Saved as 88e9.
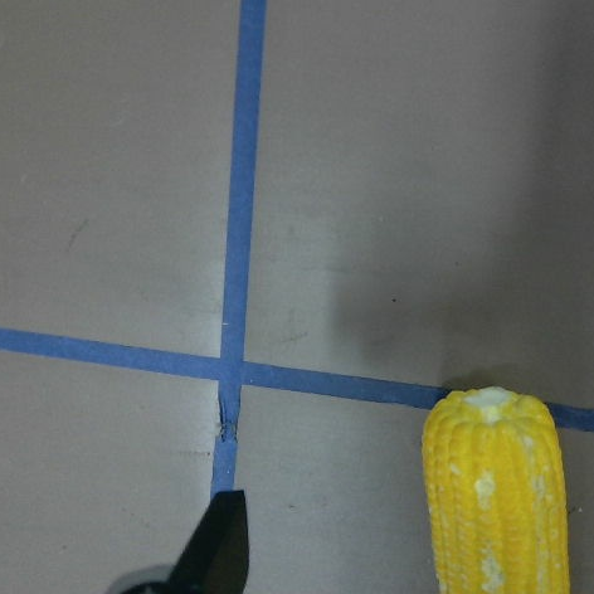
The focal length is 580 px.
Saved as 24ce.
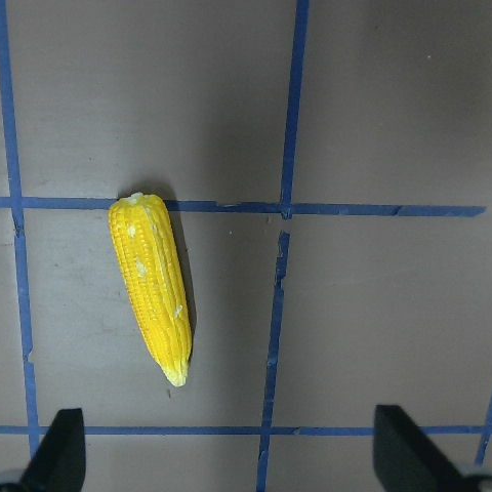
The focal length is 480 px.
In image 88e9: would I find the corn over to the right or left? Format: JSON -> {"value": "right"}
